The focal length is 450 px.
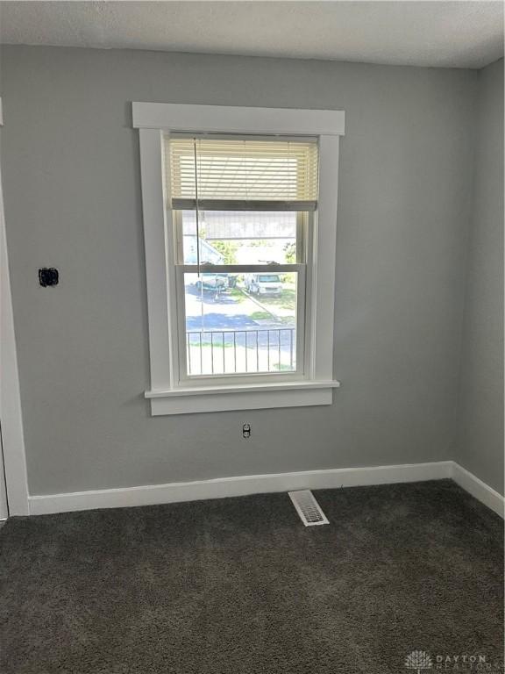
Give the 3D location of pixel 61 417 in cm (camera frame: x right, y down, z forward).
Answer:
(-106, 45, 250)

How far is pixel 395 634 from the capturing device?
1.73 m

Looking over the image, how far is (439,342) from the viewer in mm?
2797

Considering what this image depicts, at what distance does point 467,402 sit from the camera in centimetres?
278

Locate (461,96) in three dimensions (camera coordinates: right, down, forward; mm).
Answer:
(1187, -1362, 2557)

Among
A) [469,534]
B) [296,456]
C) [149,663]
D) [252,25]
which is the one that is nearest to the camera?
[149,663]

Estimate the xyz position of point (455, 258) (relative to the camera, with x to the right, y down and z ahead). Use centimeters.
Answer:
(123, -47, 272)

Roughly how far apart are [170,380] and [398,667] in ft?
5.43

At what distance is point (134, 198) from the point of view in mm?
2369

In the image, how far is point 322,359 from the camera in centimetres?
268

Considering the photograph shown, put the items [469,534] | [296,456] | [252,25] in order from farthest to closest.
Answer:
[296,456] > [469,534] > [252,25]

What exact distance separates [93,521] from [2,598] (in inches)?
23.1

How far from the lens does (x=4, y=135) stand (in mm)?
2217

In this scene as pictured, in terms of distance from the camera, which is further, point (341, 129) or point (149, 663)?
point (341, 129)

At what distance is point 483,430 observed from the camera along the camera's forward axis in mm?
2650

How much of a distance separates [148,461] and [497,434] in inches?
78.3

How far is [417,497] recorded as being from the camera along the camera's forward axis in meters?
2.71

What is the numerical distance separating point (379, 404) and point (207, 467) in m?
1.12

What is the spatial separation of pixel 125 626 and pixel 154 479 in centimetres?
92

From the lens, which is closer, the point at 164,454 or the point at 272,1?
the point at 272,1

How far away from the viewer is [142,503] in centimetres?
263

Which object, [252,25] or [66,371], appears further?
[66,371]

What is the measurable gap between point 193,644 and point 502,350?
208 cm
